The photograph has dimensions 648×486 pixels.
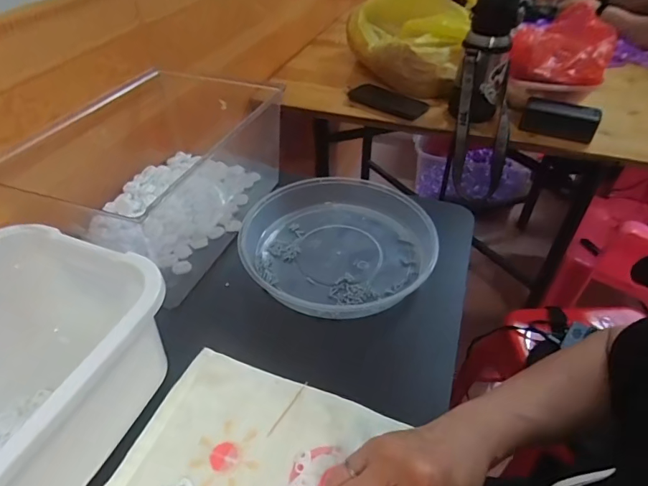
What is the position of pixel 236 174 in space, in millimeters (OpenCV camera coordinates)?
(-134, -105, 665)

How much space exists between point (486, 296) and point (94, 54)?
1367mm

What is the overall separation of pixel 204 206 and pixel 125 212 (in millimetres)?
100

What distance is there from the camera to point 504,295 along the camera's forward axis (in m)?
1.52

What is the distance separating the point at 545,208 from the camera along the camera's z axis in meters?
1.76

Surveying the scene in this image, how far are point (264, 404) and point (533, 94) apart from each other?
2.539ft

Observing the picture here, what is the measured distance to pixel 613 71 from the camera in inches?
42.27

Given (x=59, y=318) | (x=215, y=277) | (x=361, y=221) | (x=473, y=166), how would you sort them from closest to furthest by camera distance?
(x=59, y=318) → (x=215, y=277) → (x=361, y=221) → (x=473, y=166)

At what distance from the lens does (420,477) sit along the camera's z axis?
27.9 cm

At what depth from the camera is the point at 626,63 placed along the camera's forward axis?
110.5 cm

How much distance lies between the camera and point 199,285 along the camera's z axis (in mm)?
518

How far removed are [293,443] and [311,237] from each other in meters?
0.27

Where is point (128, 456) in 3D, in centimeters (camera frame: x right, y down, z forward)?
(-16.3, 17.8, 36.3)

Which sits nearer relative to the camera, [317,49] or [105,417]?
[105,417]

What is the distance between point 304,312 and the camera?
46.9 centimetres

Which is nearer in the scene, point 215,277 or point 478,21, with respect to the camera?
point 215,277

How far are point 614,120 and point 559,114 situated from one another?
155 mm

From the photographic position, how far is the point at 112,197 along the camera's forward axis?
627mm

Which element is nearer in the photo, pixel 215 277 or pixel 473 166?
pixel 215 277

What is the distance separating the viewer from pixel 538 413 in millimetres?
354

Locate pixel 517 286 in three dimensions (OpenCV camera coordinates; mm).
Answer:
(705, 157, 1540)

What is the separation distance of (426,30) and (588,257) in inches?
29.63

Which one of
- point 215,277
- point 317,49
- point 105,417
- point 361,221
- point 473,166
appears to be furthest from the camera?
point 473,166
